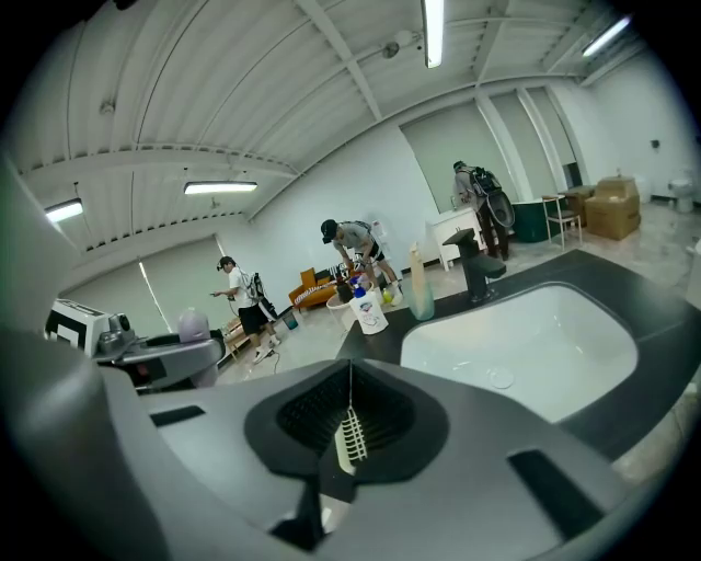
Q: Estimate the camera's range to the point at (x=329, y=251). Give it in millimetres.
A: Somewhere near 3292 millimetres.
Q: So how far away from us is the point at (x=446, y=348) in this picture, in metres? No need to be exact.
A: Close to 0.34 metres.
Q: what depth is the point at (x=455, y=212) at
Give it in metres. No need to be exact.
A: Maybe 2.11 metres.
